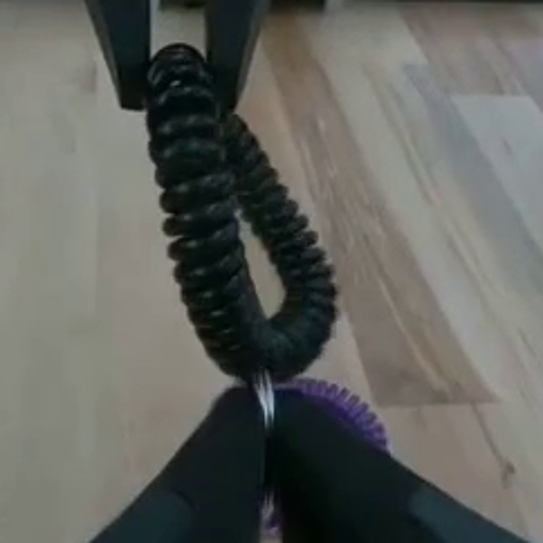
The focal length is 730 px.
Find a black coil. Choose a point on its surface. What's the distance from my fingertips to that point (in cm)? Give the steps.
Where the fingertips would meet: at (267, 415), depth ≈ 10.9 cm
Black coil: at (216, 173), depth ≈ 11.0 cm
Forward = object depth - fingertip depth = 11.0 - 10.9 = 0.1 cm
Right of the fingertips ≈ -0.8 cm
Down from the fingertips ≈ -3.6 cm
Straight-line distance = √(forward² + right² + down²) = √(0.1² + (-0.8)² + (-3.6)²) = 3.7 cm
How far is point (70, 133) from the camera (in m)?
0.319
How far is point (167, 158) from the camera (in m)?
0.110
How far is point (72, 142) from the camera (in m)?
0.315
